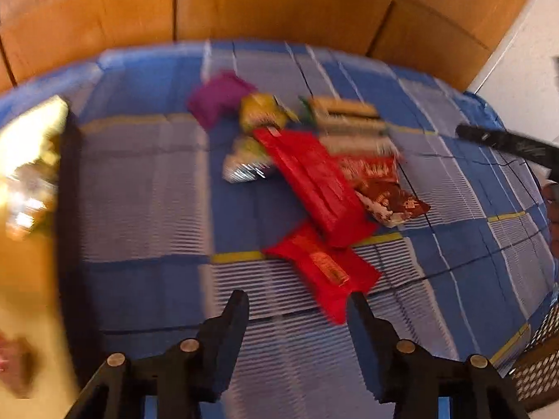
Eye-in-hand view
Give me a length estimate for the red packet @ x=309, y=168. Give it in mm. No need to be exact. roughly 117 mm
